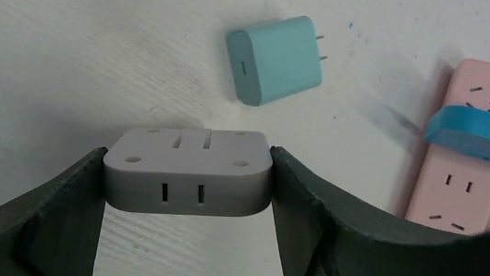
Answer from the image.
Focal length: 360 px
Would the gripper fingertips overshoot the pink power strip given a forward move of 2 centimeters? Yes or no?
no

Which 3D move takes the teal plug at (x=275, y=59) to the pink power strip at (x=457, y=188), stated as camera left/right, up/down and forward/back distances? [centimetres]
right 14.5 centimeters, down 8.6 centimeters, forward 7.3 centimeters

Relative to the blue plug block at (x=469, y=131), is the gripper on the right or the left in this photo?
left

Which vertical direction in the frame gets the blue plug block at (x=469, y=131) over to the teal plug?
up

Quick check: if the gripper pushes 2 centimeters straight ahead, do the fingertips stop short of the blue plug block at (x=469, y=131)? Yes or no?
yes

